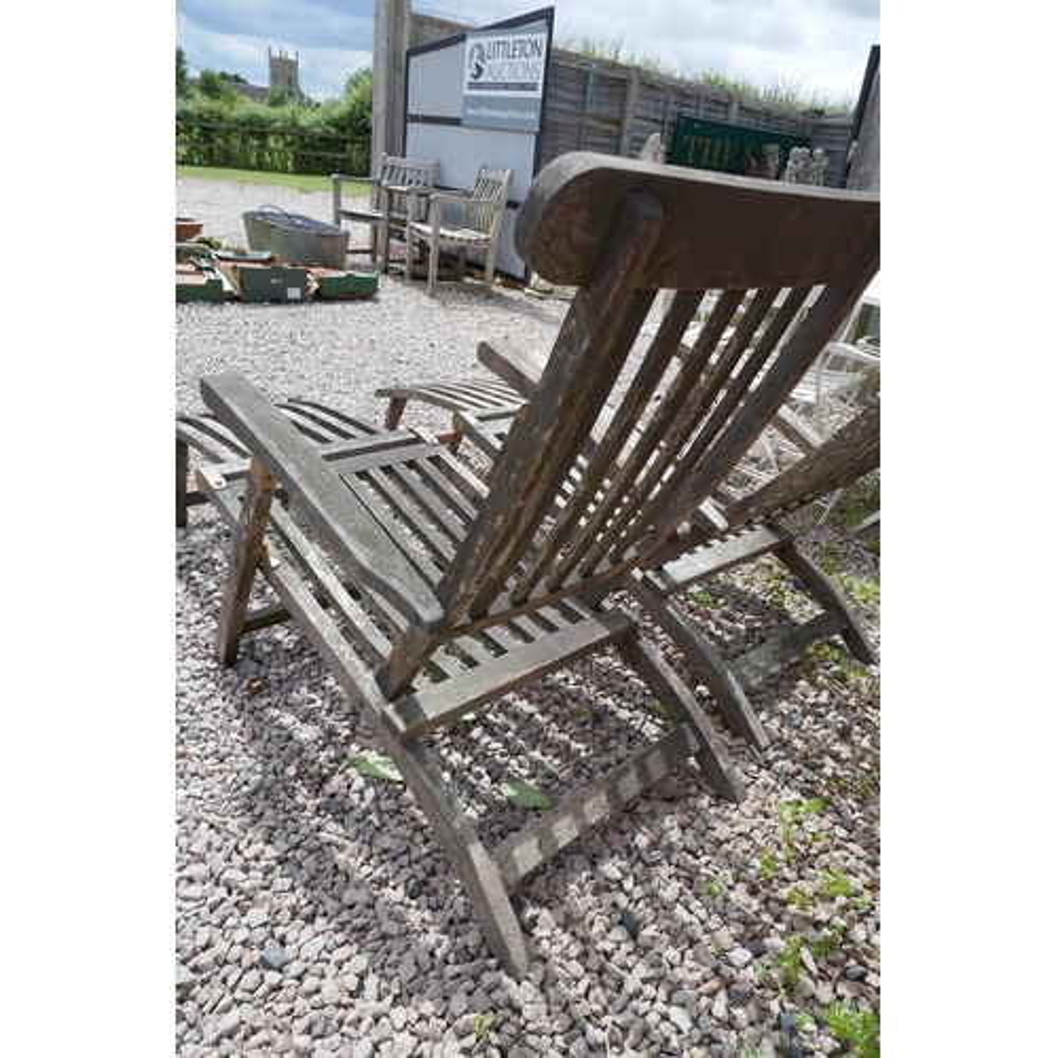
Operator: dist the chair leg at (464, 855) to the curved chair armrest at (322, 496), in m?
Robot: Roughly 0.482m.
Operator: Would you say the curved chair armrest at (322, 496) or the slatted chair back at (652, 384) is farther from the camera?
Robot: The curved chair armrest.
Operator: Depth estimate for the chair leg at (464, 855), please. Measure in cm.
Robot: Roughly 130.8cm.
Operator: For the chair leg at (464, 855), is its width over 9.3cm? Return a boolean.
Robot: False
